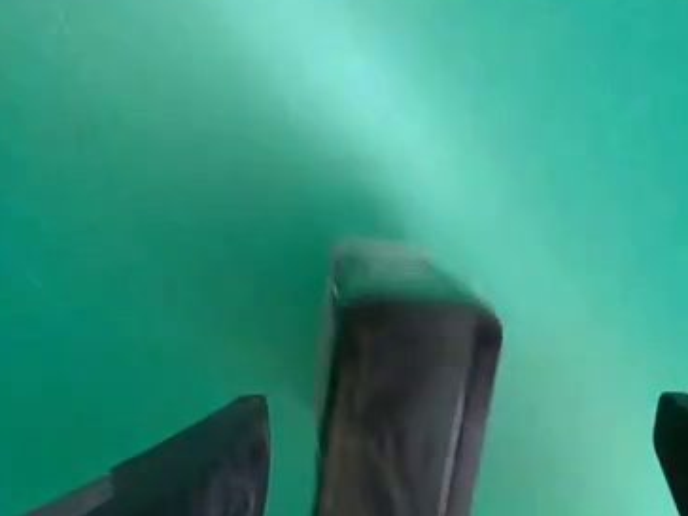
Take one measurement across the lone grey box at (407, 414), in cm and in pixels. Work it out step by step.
Physical size ≈ 3.3 cm
Endpoints: (316, 402), (486, 425)
Size in pixels = √((486 − 316)² + (425 − 402)²) = 172 px
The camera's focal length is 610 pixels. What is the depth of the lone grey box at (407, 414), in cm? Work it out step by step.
Distance from the camera = focal length × physical size / size in pixels = 610 × 3.3 / 172 = 11.7 cm
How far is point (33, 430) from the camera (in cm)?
18.7
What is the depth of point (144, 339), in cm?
18.6
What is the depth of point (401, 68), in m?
0.18
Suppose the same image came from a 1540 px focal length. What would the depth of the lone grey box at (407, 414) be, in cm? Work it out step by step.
Distance from the camera = focal length × physical size / size in pixels = 1540 × 3.3 / 172 = 29.5 cm
